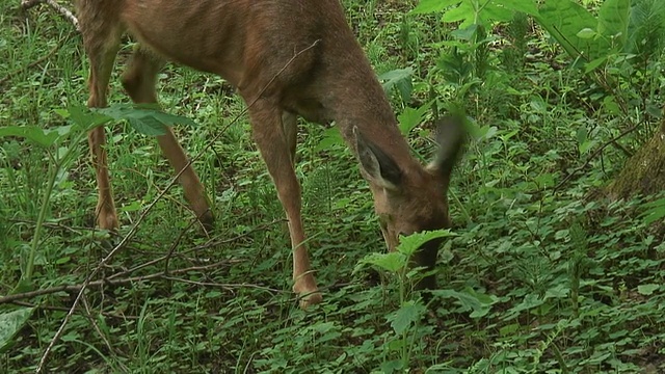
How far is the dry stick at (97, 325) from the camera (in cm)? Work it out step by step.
Opposite edges: (82, 296), (114, 356)
True span ≈ 30.0 cm
Apparent span = √((114 - 82)² + (356 - 296)²) = 68 px
Focal length ≈ 2420 px
Depth = focal length × true span / apparent span = 2420 × 30.0 / 68 = 1067.6 cm
